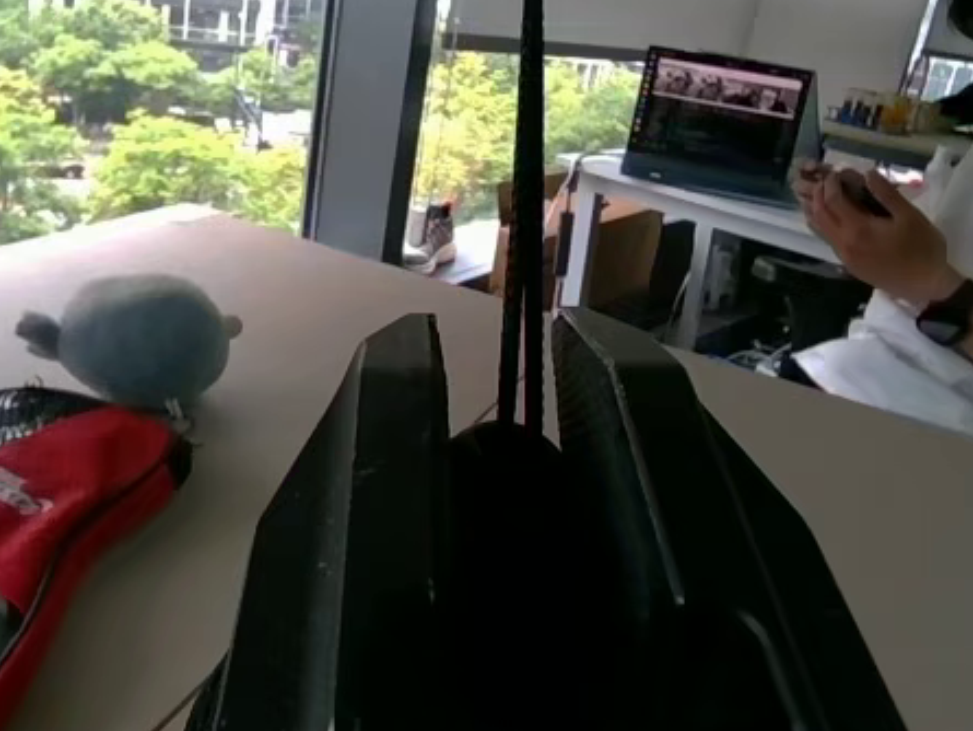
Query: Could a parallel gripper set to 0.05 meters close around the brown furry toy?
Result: I'd need a view that shows the brown furry toy, and this one doesn't.
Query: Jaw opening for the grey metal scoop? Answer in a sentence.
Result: I'd need a view that shows the grey metal scoop, and this one doesn't.
